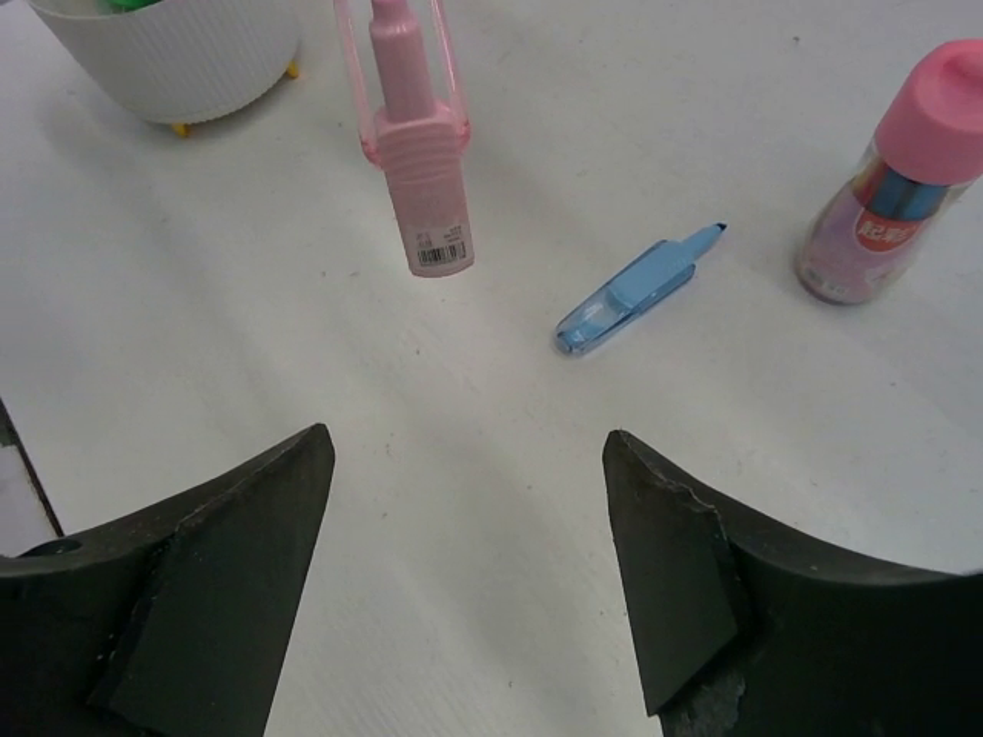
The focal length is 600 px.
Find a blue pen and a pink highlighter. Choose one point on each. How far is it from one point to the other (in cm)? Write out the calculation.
Blue pen: at (638, 292), depth ≈ 31.5 cm
Pink highlighter: at (403, 138), depth ≈ 14.0 cm
Gap in the image plane ≈ 9.8 cm
Depth gap = 31.5 − 14.0 = 17.5 cm
Distance = √(gap in the image plane² + depth gap²) = √(9.8² + 17.5²) = 20.1 cm
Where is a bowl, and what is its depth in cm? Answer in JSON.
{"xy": [177, 62], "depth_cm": 35.6}
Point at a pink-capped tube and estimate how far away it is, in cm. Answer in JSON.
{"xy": [899, 177], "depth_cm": 23.7}
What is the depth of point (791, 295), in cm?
31.9
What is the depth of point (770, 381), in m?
0.301
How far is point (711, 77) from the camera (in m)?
0.389
